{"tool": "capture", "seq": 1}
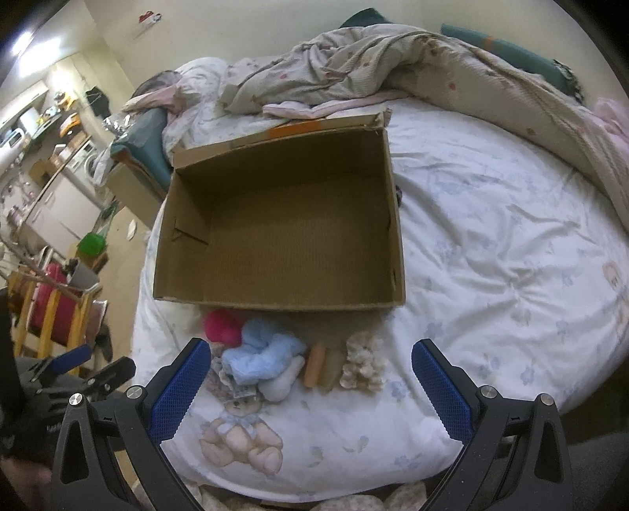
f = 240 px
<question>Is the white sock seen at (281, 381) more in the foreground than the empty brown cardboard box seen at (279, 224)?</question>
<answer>Yes.</answer>
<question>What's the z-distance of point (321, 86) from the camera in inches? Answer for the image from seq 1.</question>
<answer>~23.2 inches.</answer>
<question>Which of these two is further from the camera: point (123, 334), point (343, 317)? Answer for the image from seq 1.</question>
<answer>Point (123, 334).</answer>
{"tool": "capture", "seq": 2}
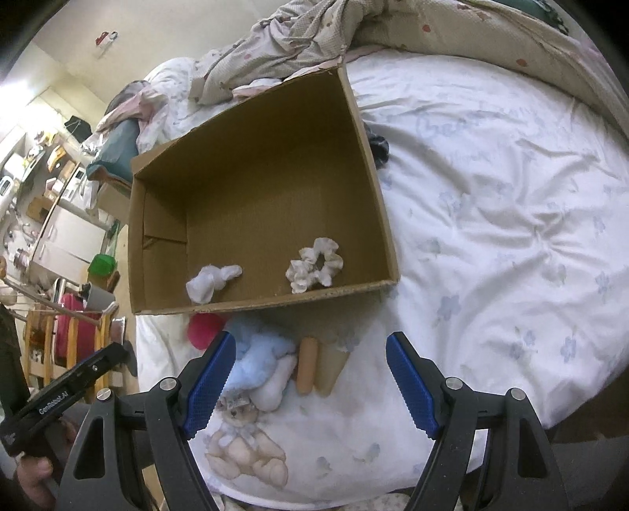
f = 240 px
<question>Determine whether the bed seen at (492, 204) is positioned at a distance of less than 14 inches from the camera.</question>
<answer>Yes.</answer>
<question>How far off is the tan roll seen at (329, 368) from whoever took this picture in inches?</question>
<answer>~7.9 inches.</answer>
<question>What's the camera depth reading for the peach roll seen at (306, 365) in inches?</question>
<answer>~7.9 inches.</answer>
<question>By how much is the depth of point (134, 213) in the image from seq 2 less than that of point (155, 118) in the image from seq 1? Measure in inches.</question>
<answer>10.9 inches.</answer>
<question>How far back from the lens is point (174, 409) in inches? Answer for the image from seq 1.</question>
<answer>~2.7 inches.</answer>
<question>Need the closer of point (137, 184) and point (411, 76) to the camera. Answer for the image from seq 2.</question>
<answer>Point (137, 184).</answer>
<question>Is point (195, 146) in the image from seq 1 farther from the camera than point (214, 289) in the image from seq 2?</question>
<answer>Yes.</answer>
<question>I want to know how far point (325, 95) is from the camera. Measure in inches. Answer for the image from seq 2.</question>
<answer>~7.2 inches.</answer>
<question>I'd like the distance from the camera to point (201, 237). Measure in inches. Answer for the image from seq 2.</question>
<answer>~12.5 inches.</answer>
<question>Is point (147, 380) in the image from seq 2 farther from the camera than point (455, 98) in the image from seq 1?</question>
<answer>No.</answer>
